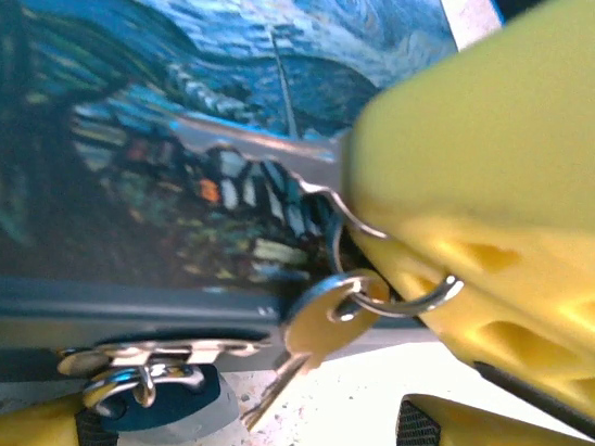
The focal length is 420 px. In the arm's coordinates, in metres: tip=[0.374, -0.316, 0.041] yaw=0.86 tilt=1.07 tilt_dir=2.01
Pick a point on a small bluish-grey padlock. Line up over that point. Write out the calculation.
Small bluish-grey padlock: at (166, 412)
Going straight down, the gripper lands at: (253, 415)
Gap right in the image ~ -0.021 m
Gap up in the image ~ -0.001 m
Image right, in the arm's axes = (cos(yaw), sin(yaw)) = (cos(0.86), sin(0.86)) = (0.652, 0.758)
Image up, in the arm's axes = (-sin(yaw), cos(yaw)) = (-0.758, 0.652)
Move = gap right * image right + gap up * image up = -0.021 * (0.652, 0.758) + (-0.001) * (-0.758, 0.652) = (-0.013, -0.017) m
Goal = tip + move = (0.374, -0.316) + (-0.013, -0.017) = (0.361, -0.333) m
Length of the move = sqrt((-0.013)**2 + (-0.017)**2) = 0.021 m
Lined up already (within 0.02 m)? 0.021 >= 0.02, so no
